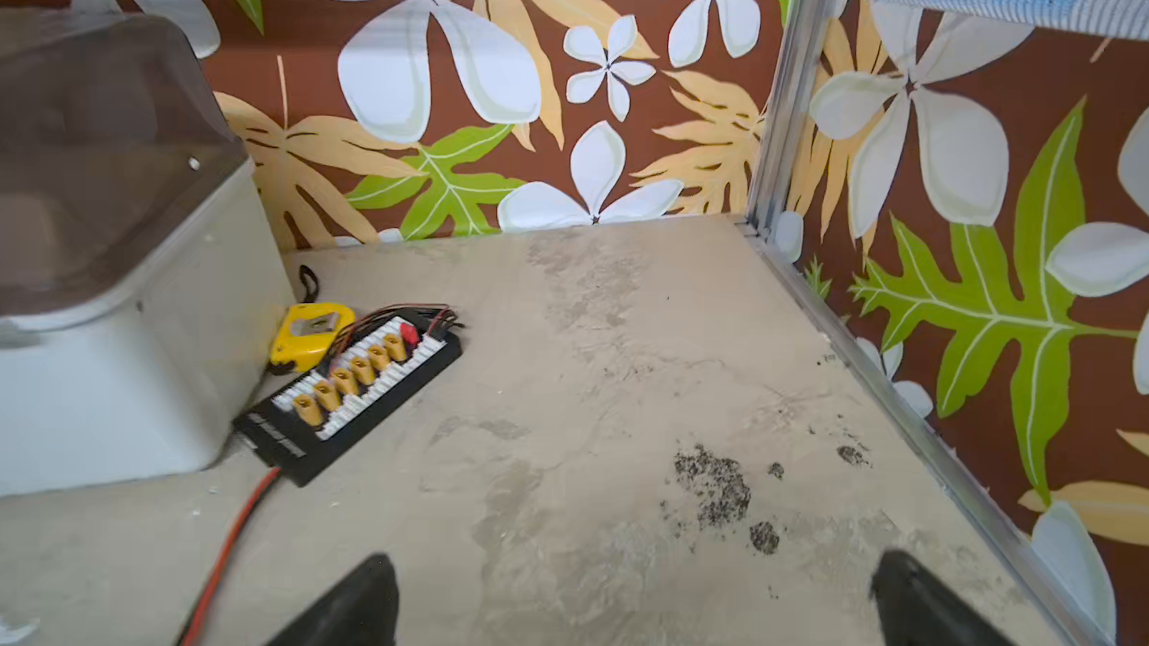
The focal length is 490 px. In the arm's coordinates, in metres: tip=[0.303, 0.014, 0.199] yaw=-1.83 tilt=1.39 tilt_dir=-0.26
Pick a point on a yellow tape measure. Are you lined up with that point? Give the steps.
Yellow tape measure: pixel (312, 331)
Where the gripper would land if lowered straight down: below the picture
Gap right in the picture ≈ -0.240 m
Gap up in the picture ≈ 0.244 m
Picture right, in the arm's axes = (cos(yaw), sin(yaw)) = (cos(-1.83), sin(-1.83)) = (-0.256, -0.967)
Picture up, in the arm's axes = (-sin(yaw), cos(yaw)) = (0.967, -0.256)
Move = gap right * picture right + gap up * picture up = -0.240 * (-0.256, -0.967) + 0.244 * (0.967, -0.256) = (0.297, 0.170) m
Goal = tip + move = (0.303, 0.014) + (0.297, 0.170) = (0.600, 0.184) m
Length of the move = sqrt(0.297^2 + 0.170^2) = 0.342 m
Lined up (within 0.02 m)? 0.342 >= 0.02, so no
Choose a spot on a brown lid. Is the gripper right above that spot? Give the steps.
Brown lid: pixel (78, 180)
Where the gripper would land if lowered straight down: below the picture
Gap right in the picture ≈ -0.249 m
Gap up in the picture ≈ 0.163 m
Picture right, in the arm's axes = (cos(yaw), sin(yaw)) = (cos(-1.83), sin(-1.83)) = (-0.256, -0.967)
Picture up, in the arm's axes = (-sin(yaw), cos(yaw)) = (0.967, -0.256)
Move = gap right * picture right + gap up * picture up = -0.249 * (-0.256, -0.967) + 0.163 * (0.967, -0.256) = (0.221, 0.199) m
Goal = tip + move = (0.303, 0.014) + (0.221, 0.199) = (0.524, 0.213) m
Length of the move = sqrt(0.221^2 + 0.199^2) = 0.297 m
Lined up (within 0.02 m)? 0.297 >= 0.02, so no
